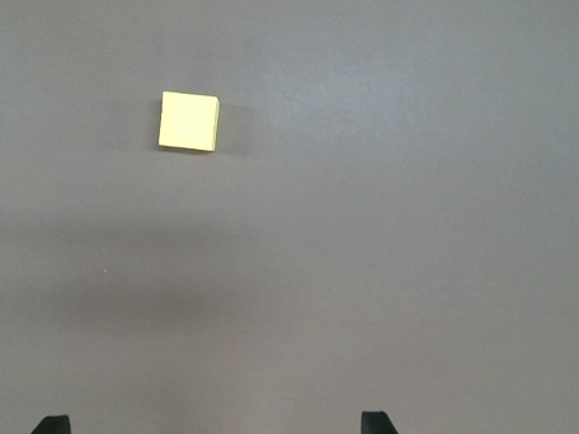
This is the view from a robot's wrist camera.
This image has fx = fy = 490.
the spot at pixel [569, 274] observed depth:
26.8 inches
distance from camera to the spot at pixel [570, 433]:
28.1 inches
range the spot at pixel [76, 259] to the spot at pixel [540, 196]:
24.0 inches
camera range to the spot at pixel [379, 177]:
25.3 inches
